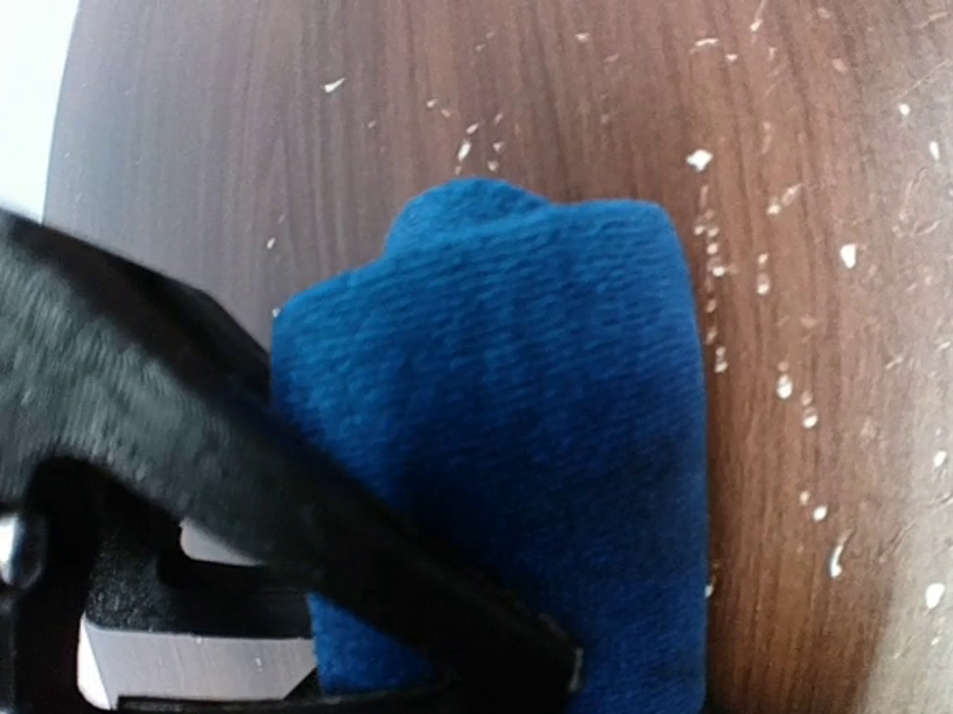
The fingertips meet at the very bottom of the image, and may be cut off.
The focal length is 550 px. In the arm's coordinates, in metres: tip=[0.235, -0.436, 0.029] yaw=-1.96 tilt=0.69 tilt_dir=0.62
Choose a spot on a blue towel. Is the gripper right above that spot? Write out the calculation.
Blue towel: at (499, 374)
Spot straight below the gripper: (552, 658)
Error right in the image ≈ 0.016 m, after correcting for the viewing angle (in raw pixels, the point is left of the landing spot)
Error up in the image ≈ 0.059 m
Image right, in the arm's axes = (cos(yaw), sin(yaw)) = (cos(-1.96), sin(-1.96)) = (-0.379, -0.925)
Image up, in the arm's axes = (-sin(yaw), cos(yaw)) = (0.925, -0.379)
Move = error right × image right + error up × image up = 0.016 × (-0.379, -0.925) + 0.059 × (0.925, -0.379) = (0.049, -0.037) m
Goal = tip + move = (0.235, -0.436) + (0.049, -0.037) = (0.284, -0.473) m
Length of the move = √(0.049² + (-0.037)²) = 0.061 m
Lined up (within 0.02 m)? 0.061 ≥ 0.02, so no
